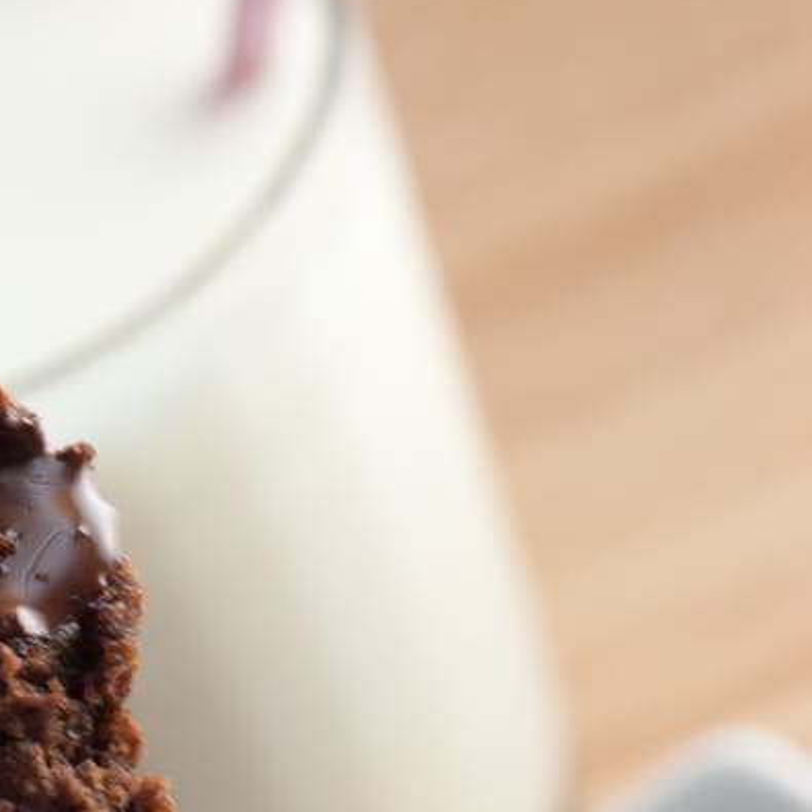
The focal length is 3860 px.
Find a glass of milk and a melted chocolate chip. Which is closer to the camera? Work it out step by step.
Glass of milk: pixel (186, 383), depth ≈ 31.7 cm
Melted chocolate chip: pixel (50, 537), depth ≈ 25.0 cm
Compare the depths: 25.0 < 31.7
Closer: melted chocolate chip
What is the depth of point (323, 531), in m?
0.336
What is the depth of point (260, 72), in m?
0.335
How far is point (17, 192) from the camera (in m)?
0.326
